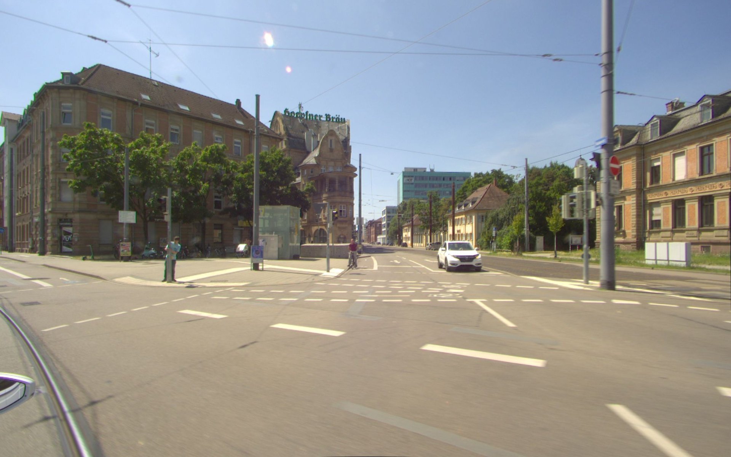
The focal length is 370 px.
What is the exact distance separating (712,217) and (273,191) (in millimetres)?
40966

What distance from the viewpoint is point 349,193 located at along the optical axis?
60.6m

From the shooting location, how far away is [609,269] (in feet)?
36.4

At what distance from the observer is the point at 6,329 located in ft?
21.4

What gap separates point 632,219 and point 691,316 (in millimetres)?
37784

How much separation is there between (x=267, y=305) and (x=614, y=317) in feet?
24.1

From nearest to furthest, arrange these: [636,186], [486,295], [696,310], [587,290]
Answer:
[696,310] < [486,295] < [587,290] < [636,186]

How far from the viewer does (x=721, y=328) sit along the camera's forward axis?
627 centimetres

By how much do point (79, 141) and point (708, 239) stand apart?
51762 mm

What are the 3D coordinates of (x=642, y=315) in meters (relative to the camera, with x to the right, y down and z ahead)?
(5.45, 1.51, 7.37)

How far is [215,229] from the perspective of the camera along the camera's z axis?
46.3m

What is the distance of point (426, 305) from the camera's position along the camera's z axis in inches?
352

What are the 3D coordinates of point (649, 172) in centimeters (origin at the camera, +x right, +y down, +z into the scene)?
(2838, -604, 3738)

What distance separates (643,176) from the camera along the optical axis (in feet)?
125

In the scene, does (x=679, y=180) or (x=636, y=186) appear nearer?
(x=679, y=180)

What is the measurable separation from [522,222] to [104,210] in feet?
146

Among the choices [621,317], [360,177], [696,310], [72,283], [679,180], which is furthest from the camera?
[360,177]

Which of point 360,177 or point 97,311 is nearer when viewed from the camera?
point 97,311

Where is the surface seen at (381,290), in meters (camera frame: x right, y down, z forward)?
(0.50, 1.74, 12.31)

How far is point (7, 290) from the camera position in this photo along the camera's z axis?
11.8 m

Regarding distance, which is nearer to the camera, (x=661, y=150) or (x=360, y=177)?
(x=661, y=150)

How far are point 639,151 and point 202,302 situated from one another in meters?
44.0

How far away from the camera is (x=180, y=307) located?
29.5 ft
